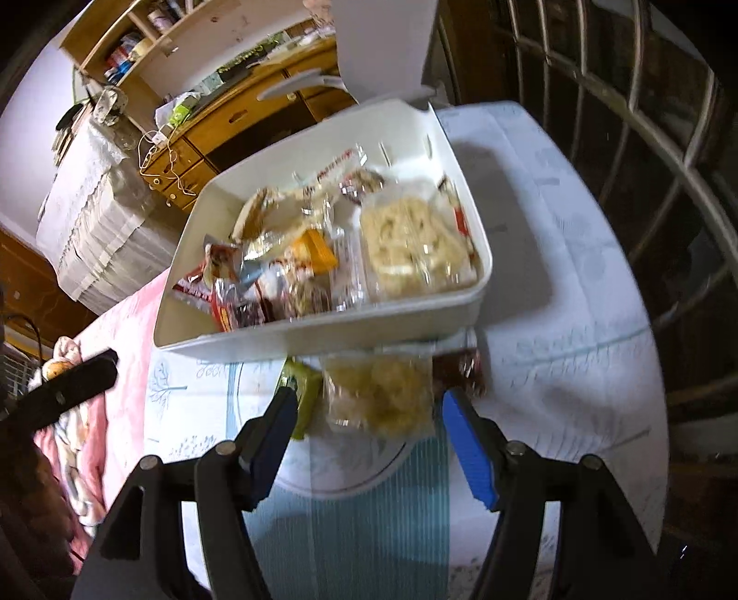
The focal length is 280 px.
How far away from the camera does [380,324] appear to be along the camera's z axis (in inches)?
6.79

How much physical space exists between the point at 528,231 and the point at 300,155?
275mm

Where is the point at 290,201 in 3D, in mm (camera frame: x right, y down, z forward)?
(-90, -131, 293)

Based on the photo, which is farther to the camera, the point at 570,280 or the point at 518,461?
the point at 570,280

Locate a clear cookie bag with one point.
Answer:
[383, 397]

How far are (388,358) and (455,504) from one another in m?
0.13

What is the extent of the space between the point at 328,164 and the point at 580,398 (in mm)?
366

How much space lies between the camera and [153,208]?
3.446 ft

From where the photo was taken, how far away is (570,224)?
8.53 inches

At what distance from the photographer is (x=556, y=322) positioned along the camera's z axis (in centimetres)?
19.5

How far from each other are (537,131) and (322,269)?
34.3 cm

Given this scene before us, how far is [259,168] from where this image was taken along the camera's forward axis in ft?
1.02

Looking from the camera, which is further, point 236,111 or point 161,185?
point 161,185

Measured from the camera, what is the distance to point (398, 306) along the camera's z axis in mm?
152

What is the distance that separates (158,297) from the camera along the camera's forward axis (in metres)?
0.64

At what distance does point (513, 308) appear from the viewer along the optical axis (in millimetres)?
213

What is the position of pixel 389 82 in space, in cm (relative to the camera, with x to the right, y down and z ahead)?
(4.9, -58.0, 51.7)

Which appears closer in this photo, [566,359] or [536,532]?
[536,532]
